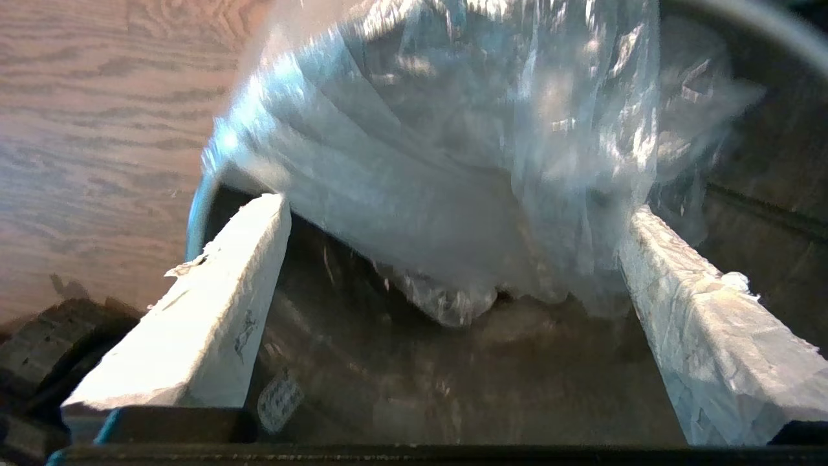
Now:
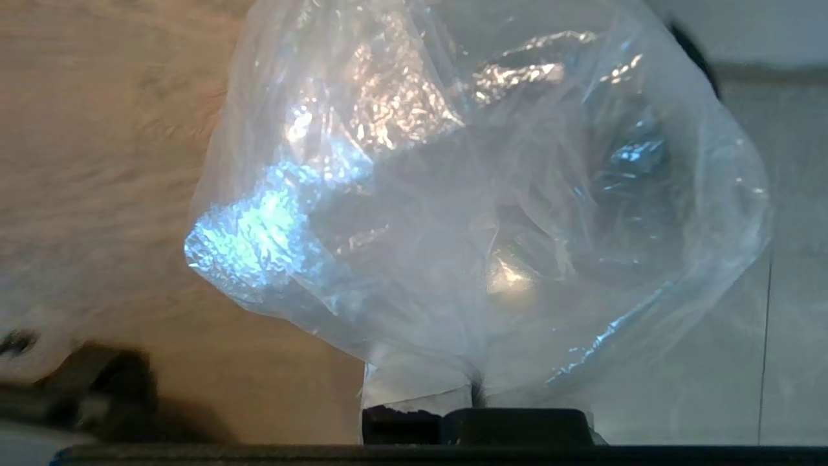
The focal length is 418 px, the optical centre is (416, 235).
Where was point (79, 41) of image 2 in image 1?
out of view
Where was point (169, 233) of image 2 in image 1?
[173, 164]
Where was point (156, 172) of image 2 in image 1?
[158, 67]
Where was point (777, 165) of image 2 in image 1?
out of view
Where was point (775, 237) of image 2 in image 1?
out of view
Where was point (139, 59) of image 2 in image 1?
out of view
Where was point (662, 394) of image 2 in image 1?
out of view
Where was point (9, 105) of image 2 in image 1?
out of view
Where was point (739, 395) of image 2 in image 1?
out of view
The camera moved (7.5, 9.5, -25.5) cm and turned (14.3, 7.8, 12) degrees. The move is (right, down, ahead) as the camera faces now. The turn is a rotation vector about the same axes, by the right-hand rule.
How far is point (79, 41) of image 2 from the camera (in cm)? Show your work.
In image 1: out of view, so can't triangulate
Depth ≈ 63.2 cm
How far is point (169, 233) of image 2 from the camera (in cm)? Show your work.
In image 1: (173, 164)
Lens distortion: small
With the camera's turn undone = (173, 164) rotated by (-14.3, -7.8, -12) degrees = (89, 330)
Disparity in y = 330 - 233 = 97 px
Pixels from centre = 330 - 235 = 95 px
Depth = (focal length × move down - pixels from centre × move ahead) / disparity = (418 × 9.5 - 95 × (-25.5)) / 97 = (3971 - (-2422.5)) / 97 = 6393.5 / 97 = 65.9 cm
